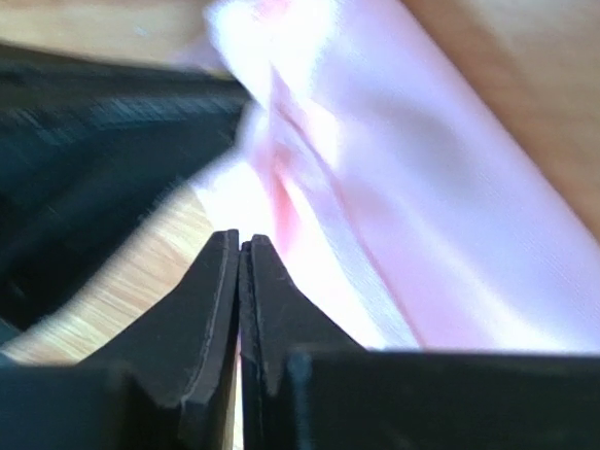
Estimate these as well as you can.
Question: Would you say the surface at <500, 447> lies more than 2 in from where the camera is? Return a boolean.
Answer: False

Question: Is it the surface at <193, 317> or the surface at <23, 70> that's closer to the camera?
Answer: surface at <193, 317>

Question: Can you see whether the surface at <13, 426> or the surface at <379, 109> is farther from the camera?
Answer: surface at <379, 109>

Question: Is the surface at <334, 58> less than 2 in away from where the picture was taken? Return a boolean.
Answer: False

